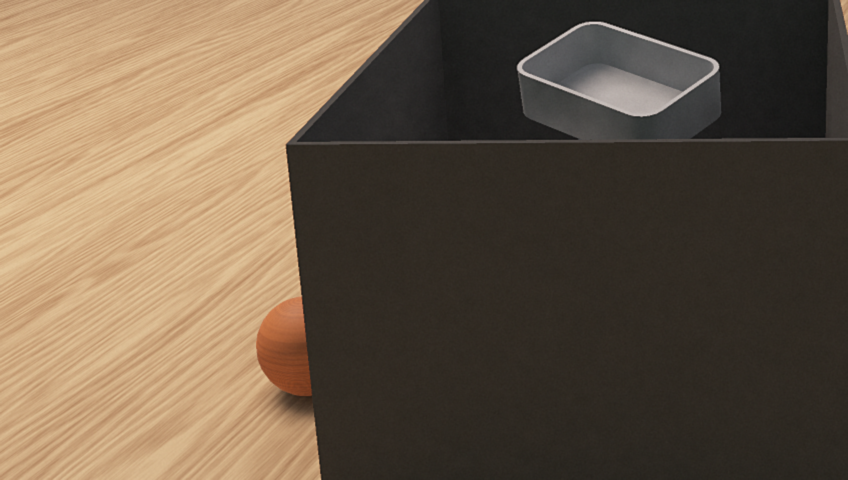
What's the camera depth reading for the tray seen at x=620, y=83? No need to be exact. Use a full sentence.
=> The camera is separated from the tray seen at x=620, y=83 by 1054 mm.
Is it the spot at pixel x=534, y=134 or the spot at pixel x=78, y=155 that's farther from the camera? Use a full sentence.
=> Checking the spot at pixel x=534, y=134 against the spot at pixel x=78, y=155, the farther from the camera turns out to be the spot at pixel x=78, y=155.
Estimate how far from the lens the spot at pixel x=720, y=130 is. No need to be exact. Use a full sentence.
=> The camera depth at the spot at pixel x=720, y=130 is 1166 mm.
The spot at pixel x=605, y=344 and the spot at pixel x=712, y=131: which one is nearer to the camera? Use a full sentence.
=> Measured from the camera, the closer of the spot at pixel x=605, y=344 and the spot at pixel x=712, y=131 is the spot at pixel x=605, y=344.
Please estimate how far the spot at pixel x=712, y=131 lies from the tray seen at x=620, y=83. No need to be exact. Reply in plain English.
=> Straight-line distance, the spot at pixel x=712, y=131 to the tray seen at x=620, y=83: 144 mm.
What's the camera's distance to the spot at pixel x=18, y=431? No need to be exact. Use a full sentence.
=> Along the camera's viewing axis, the spot at pixel x=18, y=431 is 1008 mm out.
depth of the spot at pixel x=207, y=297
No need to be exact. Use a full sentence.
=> As far as I can tell, the spot at pixel x=207, y=297 is 1206 mm from the camera.
